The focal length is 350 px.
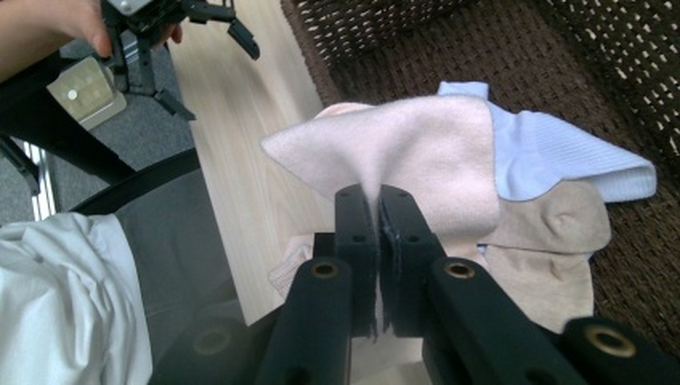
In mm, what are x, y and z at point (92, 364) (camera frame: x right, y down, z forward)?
(-250, 175, 350)

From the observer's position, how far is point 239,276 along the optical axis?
349mm

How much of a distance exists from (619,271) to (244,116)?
0.39 metres

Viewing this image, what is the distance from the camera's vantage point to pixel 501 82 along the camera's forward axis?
0.34 metres

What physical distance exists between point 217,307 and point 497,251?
0.36m

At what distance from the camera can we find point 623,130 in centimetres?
31.2

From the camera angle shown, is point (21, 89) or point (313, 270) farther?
point (21, 89)

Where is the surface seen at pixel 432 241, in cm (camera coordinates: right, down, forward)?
(2.1, 1.1, 7.8)

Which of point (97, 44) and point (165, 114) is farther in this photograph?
point (165, 114)

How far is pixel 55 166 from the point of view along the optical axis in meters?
1.31

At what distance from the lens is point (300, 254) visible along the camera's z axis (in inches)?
13.41

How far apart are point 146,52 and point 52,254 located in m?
0.27

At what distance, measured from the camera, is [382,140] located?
0.406ft

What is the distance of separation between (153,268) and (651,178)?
53.0 centimetres

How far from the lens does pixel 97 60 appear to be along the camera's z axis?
1.26 metres

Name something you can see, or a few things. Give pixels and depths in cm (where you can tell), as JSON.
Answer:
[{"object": "blue cloth", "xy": [562, 151], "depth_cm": 29.5}, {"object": "pink cloth", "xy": [401, 148]}]

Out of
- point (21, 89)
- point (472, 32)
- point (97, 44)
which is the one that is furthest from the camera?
point (21, 89)

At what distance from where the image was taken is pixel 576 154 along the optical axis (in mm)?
290
